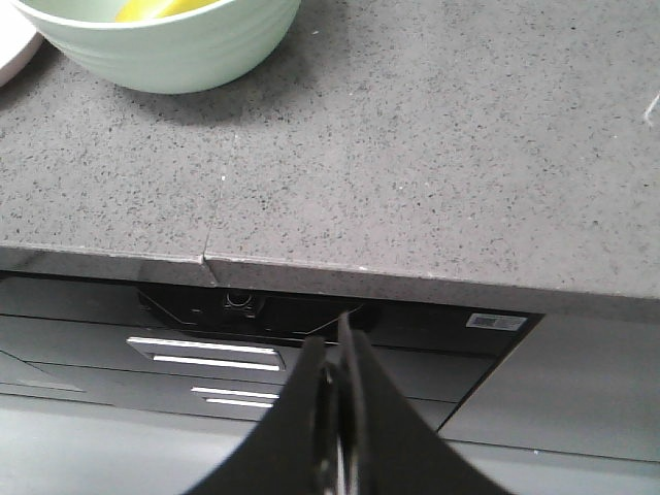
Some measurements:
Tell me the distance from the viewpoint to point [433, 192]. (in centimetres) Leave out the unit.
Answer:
31.3
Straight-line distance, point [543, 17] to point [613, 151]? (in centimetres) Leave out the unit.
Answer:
12.8
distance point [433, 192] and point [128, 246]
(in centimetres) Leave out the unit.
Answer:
18.8
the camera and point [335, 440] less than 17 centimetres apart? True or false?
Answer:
true
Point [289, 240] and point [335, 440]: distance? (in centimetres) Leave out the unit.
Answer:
21.1
